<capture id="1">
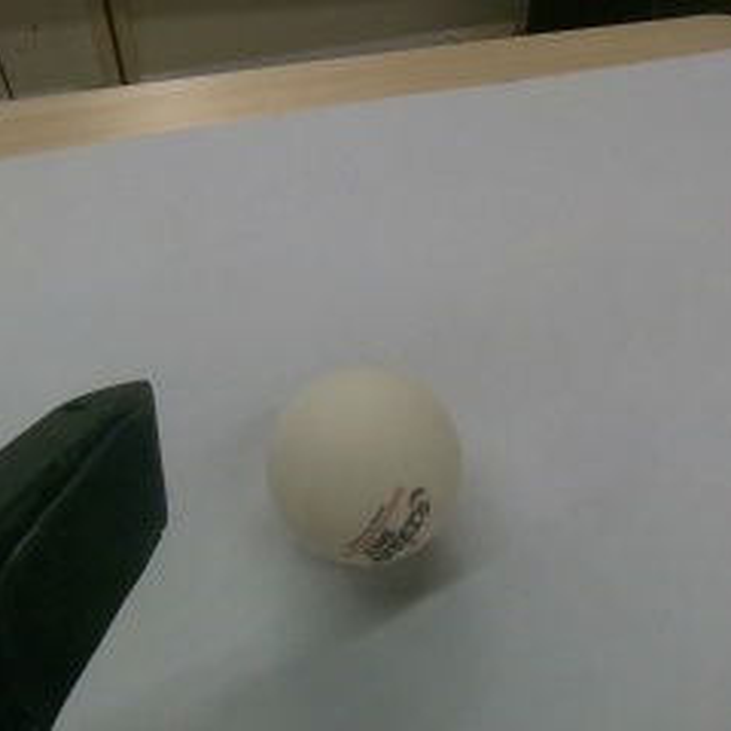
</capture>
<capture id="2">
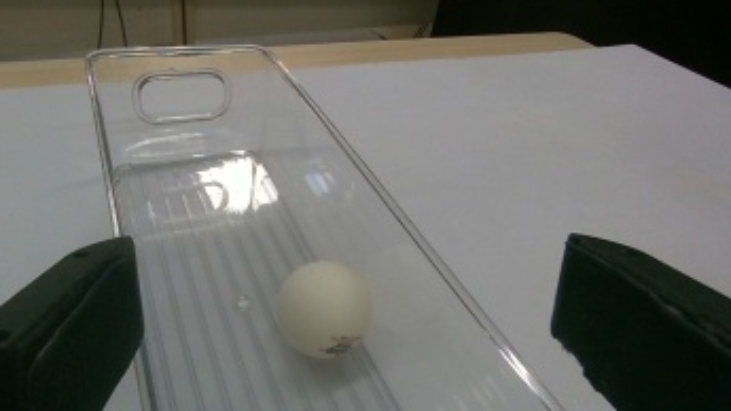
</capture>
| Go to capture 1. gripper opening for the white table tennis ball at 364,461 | 3.7 centimeters |
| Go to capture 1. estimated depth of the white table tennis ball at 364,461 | 12.1 centimeters |
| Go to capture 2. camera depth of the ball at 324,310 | 18.1 centimeters |
